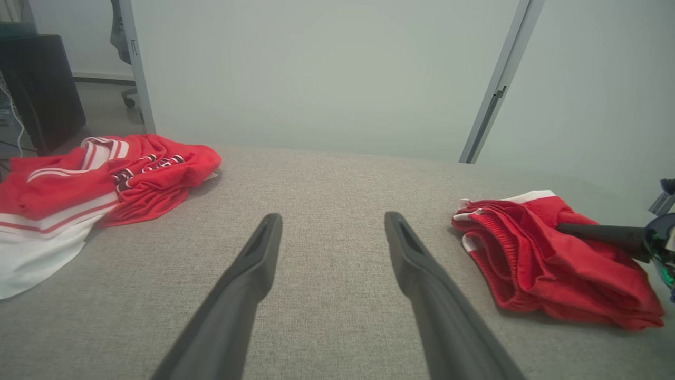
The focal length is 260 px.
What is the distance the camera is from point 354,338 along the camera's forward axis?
19.2 centimetres

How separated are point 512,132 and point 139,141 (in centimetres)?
97.5

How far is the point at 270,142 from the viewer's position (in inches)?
30.53

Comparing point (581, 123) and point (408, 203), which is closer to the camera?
point (408, 203)

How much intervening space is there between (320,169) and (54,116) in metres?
1.447

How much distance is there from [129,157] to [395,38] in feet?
2.124

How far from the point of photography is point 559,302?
0.195 meters

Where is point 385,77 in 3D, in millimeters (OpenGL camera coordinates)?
(133, 341, -705)

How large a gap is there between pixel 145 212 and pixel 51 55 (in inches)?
58.19

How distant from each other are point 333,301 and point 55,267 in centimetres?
23.4

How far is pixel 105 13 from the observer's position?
2082mm

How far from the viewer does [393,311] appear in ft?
0.694

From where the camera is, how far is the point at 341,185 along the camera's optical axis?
35.9cm

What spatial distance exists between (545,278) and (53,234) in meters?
0.401

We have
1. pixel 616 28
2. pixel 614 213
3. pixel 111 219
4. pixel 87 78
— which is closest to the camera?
pixel 111 219

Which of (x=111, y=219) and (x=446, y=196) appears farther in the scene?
(x=446, y=196)

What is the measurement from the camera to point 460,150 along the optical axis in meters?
0.843

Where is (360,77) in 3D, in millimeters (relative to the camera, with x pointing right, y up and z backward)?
(65, 338, -699)

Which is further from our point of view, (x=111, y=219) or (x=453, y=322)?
(x=111, y=219)

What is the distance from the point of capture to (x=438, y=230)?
0.971ft

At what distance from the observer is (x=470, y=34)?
0.664 m

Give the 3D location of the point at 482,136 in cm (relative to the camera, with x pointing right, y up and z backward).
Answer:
(47.3, 21.2, -83.0)

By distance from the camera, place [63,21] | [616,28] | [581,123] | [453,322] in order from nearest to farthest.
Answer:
[453,322], [616,28], [581,123], [63,21]
